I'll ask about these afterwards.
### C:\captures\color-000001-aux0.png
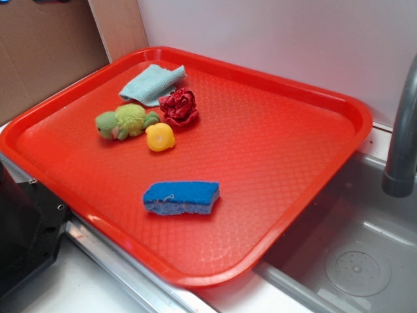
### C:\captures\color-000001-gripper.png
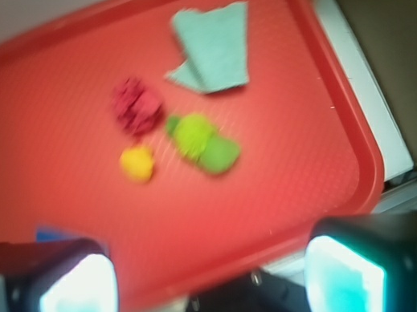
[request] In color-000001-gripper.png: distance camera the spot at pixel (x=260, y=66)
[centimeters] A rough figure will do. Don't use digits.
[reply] Thirty-one centimetres.
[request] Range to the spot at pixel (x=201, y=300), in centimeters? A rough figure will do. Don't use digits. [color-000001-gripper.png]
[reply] Twenty-six centimetres.
